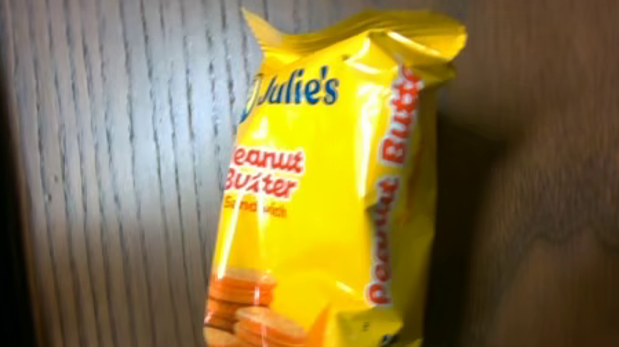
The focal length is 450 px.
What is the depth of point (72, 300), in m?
0.14
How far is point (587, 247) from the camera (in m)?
0.11
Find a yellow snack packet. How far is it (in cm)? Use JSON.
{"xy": [319, 278], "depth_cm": 8.1}
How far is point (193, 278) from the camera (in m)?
0.13
